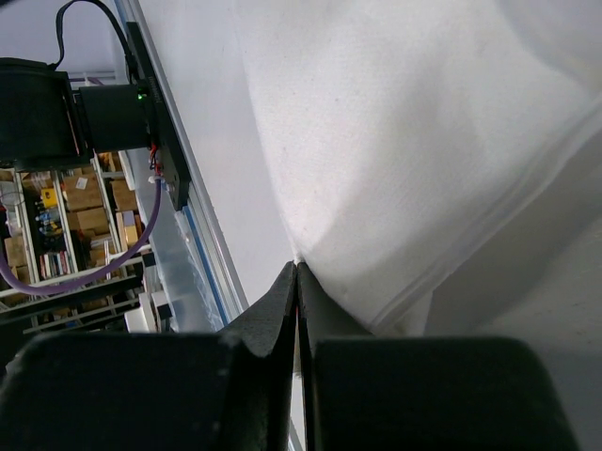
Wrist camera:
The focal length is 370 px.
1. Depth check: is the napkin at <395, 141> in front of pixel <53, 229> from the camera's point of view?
yep
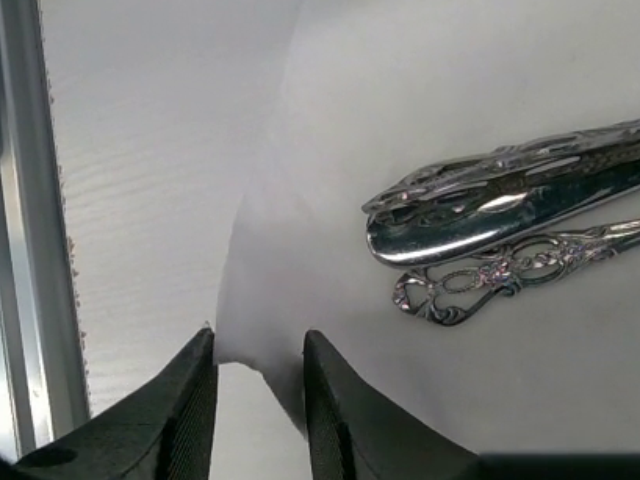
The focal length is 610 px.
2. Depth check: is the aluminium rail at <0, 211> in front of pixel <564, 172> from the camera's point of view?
nope
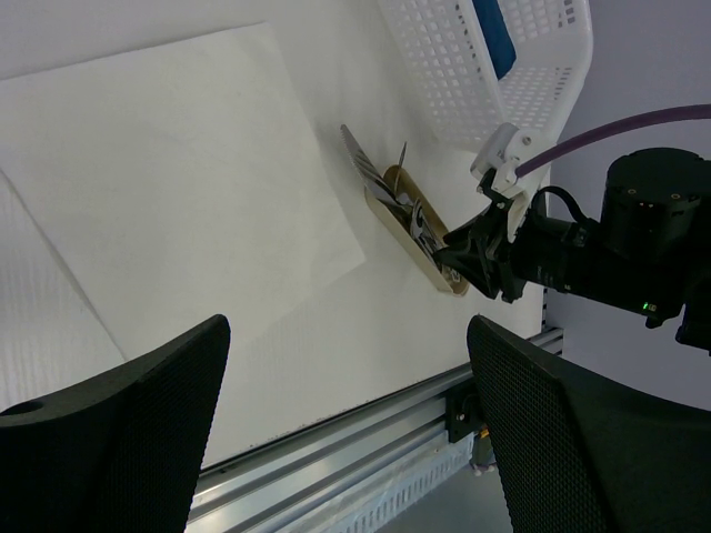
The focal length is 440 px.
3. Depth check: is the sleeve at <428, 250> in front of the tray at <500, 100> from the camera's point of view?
nope
